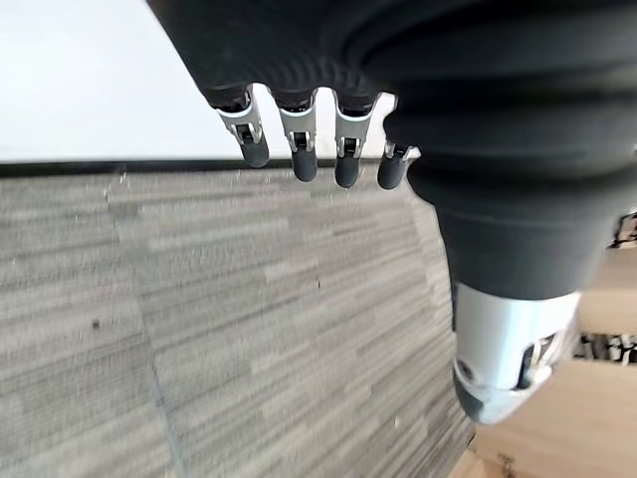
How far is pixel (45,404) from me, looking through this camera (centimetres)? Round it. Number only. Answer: 45
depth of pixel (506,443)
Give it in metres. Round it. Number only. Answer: 1.12
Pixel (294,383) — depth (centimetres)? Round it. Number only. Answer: 74
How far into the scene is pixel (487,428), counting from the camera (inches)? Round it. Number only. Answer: 46
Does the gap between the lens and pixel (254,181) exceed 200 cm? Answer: no
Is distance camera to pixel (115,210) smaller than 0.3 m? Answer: no
